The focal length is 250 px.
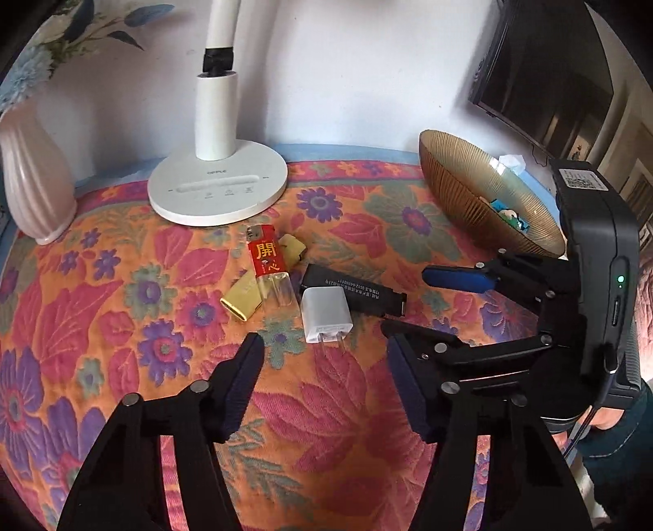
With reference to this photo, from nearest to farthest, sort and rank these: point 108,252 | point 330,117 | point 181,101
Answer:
point 108,252
point 181,101
point 330,117

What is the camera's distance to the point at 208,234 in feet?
0.653

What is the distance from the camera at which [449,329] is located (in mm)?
191

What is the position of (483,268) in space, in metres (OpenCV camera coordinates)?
(0.117, -0.003, 0.157)

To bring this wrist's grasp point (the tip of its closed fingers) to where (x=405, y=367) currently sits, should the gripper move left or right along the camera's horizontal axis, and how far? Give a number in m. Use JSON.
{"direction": "right", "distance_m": 0.032}

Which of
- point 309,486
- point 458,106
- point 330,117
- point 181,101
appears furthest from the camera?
point 458,106

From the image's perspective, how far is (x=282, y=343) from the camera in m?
0.158

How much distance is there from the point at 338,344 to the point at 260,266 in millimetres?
75

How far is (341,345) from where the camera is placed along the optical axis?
16.5cm

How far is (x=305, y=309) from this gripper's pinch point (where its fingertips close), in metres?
0.030

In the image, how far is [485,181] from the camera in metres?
0.367

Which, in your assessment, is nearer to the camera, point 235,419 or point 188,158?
point 235,419

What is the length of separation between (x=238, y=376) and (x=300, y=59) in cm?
36.3

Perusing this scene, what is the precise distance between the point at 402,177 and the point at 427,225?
0.317 feet

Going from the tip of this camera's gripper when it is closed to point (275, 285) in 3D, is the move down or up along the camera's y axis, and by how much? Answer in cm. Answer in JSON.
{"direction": "up", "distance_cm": 2.7}

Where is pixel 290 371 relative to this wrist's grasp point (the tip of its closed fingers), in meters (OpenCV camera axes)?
(-0.020, 0.026, 0.017)

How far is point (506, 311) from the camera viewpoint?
8.57 inches

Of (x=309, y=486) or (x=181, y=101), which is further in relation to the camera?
(x=181, y=101)

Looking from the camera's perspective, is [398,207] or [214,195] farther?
[398,207]

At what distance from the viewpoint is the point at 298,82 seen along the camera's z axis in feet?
0.901

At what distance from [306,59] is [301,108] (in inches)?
3.12

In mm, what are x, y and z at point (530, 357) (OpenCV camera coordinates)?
(99, 40, 84)

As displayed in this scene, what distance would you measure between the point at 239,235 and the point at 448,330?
197 millimetres

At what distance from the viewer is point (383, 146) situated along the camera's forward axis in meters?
0.415

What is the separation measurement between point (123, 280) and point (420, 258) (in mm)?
268

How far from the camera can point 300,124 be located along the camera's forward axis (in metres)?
0.334

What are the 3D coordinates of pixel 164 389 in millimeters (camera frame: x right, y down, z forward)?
(-98, 72, 119)
